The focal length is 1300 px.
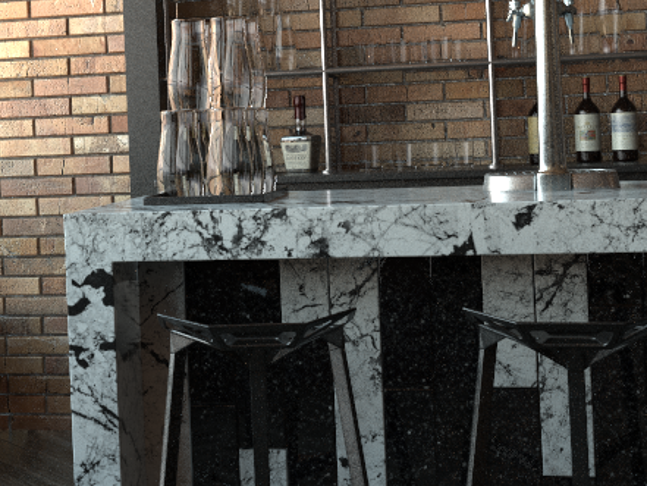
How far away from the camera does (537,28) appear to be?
2.86 m

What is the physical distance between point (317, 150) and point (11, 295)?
1244mm

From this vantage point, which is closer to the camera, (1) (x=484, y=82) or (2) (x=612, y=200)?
(2) (x=612, y=200)

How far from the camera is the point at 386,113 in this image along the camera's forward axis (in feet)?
16.1

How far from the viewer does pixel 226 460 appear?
2.87 meters

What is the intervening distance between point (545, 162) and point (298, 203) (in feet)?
1.79

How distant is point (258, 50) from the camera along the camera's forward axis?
10.0 feet

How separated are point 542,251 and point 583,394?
10.7 inches

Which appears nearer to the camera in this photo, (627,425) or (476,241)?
(476,241)

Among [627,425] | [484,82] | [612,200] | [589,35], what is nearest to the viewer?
[612,200]

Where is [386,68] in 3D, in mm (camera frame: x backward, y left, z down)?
(-4517, -217, -603)

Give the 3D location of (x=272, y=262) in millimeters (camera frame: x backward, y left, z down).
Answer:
(-2824, 111, 41)

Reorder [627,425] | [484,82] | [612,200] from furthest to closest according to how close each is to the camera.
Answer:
[484,82]
[627,425]
[612,200]

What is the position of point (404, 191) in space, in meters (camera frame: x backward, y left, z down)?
(-3.10, -0.19, -0.12)

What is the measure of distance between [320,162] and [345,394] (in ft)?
8.31

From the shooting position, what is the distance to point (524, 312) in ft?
9.11

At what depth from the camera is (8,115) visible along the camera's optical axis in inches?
183

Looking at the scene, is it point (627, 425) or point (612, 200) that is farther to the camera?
point (627, 425)

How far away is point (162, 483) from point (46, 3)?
8.60 ft

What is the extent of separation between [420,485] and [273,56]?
7.24 feet

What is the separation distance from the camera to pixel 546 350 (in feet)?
8.26

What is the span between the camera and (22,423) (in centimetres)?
474

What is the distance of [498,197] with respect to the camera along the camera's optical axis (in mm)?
2722
